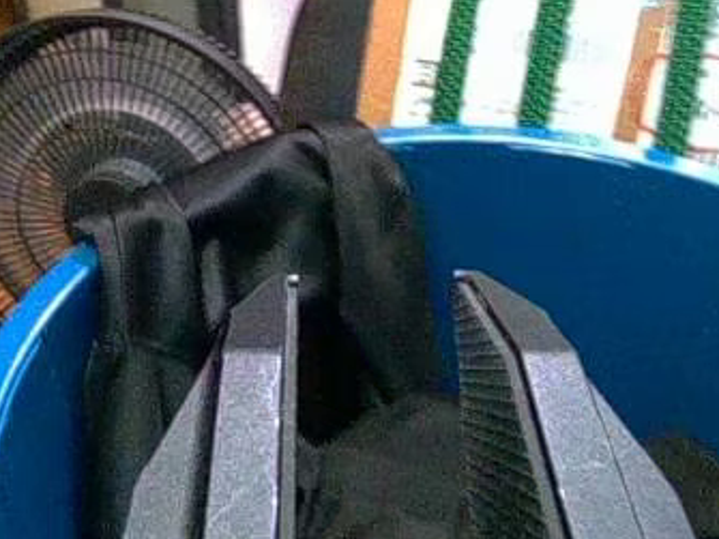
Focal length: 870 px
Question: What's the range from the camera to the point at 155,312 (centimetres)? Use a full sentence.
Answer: In this image, the depth of the point at 155,312 is roughly 26.6 cm.

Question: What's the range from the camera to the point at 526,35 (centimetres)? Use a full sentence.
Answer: In this image, the depth of the point at 526,35 is roughly 36.8 cm.

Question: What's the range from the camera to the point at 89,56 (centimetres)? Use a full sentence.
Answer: In this image, the depth of the point at 89,56 is roughly 60.3 cm.

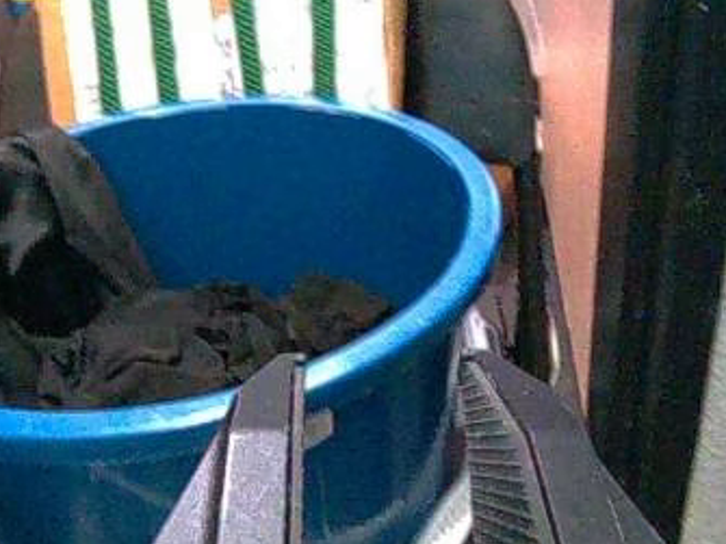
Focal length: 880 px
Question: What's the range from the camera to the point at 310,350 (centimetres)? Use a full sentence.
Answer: In this image, the depth of the point at 310,350 is roughly 52.4 cm.

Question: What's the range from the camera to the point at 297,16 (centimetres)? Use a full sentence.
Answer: In this image, the depth of the point at 297,16 is roughly 60.6 cm.

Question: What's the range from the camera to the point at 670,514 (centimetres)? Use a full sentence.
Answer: In this image, the depth of the point at 670,514 is roughly 46.8 cm.

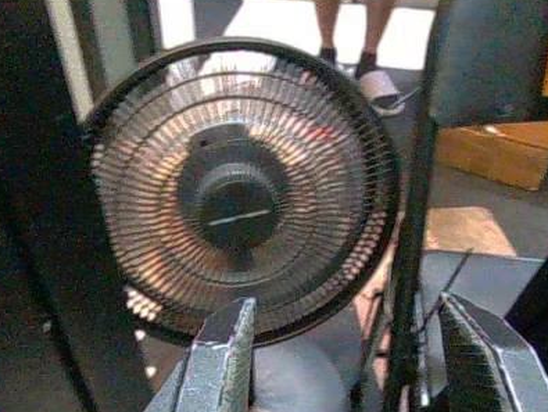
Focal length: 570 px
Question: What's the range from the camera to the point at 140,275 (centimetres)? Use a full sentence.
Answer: In this image, the depth of the point at 140,275 is roughly 54.9 cm.

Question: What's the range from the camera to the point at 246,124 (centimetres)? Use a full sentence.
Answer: In this image, the depth of the point at 246,124 is roughly 51.4 cm.

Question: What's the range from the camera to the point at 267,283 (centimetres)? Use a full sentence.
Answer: In this image, the depth of the point at 267,283 is roughly 57.4 cm.

